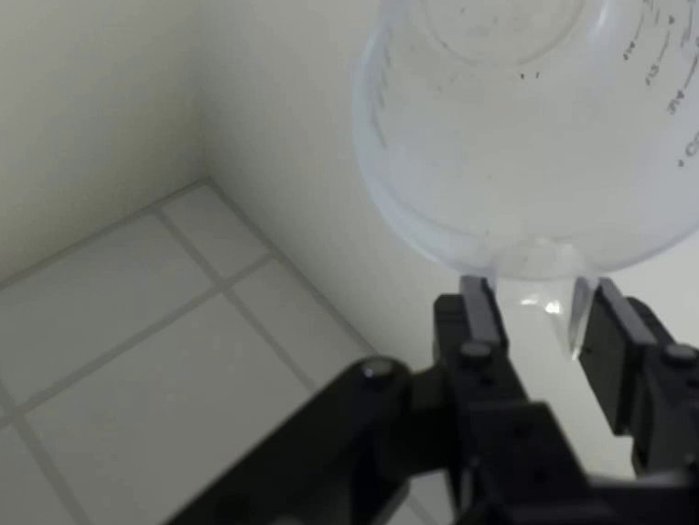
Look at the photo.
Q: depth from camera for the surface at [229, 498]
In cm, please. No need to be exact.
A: roughly 9 centimetres
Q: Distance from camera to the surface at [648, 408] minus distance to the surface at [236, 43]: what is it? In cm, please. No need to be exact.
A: roughly -98 centimetres
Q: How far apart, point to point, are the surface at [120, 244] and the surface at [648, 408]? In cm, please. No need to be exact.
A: roughly 146 centimetres
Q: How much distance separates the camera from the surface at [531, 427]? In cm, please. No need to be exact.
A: roughly 10 centimetres
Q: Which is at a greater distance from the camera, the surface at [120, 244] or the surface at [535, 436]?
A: the surface at [120, 244]
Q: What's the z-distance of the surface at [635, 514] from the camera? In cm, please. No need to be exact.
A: roughly 9 centimetres
